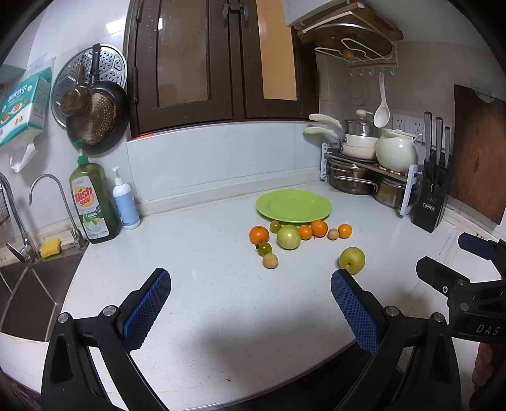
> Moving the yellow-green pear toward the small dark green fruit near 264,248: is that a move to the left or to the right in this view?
left
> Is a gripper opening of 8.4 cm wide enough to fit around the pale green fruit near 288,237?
yes
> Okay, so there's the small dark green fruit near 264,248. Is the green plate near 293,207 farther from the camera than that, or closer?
farther
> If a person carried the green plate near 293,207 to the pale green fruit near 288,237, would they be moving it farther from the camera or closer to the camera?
closer
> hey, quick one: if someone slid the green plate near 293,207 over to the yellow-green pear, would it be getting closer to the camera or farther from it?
closer
